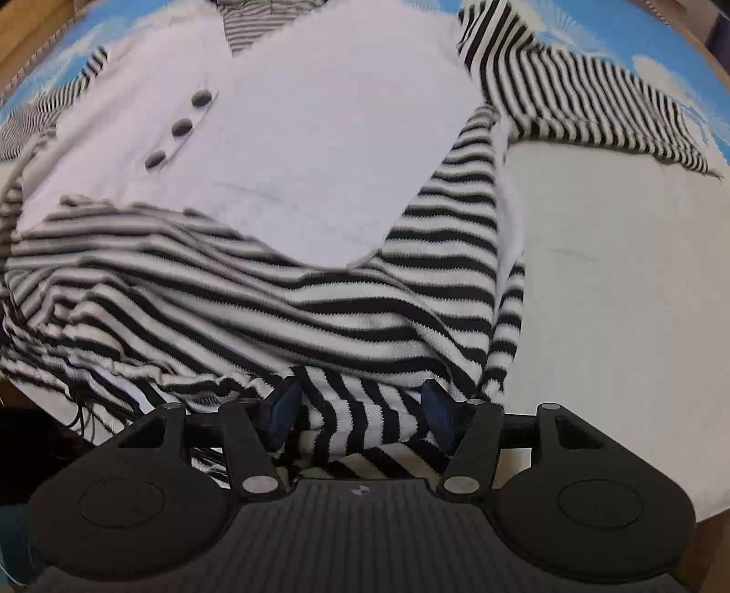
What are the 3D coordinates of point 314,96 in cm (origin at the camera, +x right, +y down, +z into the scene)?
(-4.1, -17.8, 25.0)

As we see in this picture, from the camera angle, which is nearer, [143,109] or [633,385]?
[633,385]

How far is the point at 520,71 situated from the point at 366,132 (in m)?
0.19

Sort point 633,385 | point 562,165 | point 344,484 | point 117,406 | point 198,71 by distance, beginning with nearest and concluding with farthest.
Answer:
point 344,484 → point 117,406 → point 633,385 → point 562,165 → point 198,71

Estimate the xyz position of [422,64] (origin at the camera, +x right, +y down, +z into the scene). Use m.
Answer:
(0.057, -0.231, 0.263)

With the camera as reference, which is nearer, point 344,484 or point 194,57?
point 344,484

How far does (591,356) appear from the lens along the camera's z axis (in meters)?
0.20

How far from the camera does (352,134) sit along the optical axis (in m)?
0.23

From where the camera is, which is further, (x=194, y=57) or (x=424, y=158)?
(x=194, y=57)

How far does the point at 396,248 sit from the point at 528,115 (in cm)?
18.7

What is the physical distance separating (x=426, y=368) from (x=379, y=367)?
0.02 m

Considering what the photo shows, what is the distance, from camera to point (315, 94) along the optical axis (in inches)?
9.87

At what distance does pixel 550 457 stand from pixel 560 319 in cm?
17.3

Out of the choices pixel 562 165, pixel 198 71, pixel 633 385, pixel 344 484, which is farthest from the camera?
pixel 198 71

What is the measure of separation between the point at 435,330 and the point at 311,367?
0.06 meters

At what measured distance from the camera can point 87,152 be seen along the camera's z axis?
0.809ft

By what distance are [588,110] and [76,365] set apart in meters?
0.47

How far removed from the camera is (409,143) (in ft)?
0.73

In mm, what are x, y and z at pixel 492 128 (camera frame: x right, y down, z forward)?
(101, -138, 227)

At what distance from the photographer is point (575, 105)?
246 mm

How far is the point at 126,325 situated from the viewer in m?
0.15

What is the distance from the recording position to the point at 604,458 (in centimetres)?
5.6

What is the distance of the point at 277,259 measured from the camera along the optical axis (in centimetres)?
19.1
